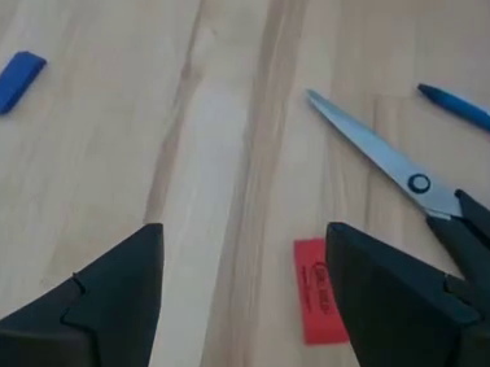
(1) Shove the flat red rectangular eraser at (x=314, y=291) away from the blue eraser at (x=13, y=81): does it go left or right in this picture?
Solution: right
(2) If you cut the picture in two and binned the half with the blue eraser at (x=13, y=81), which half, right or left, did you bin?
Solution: left
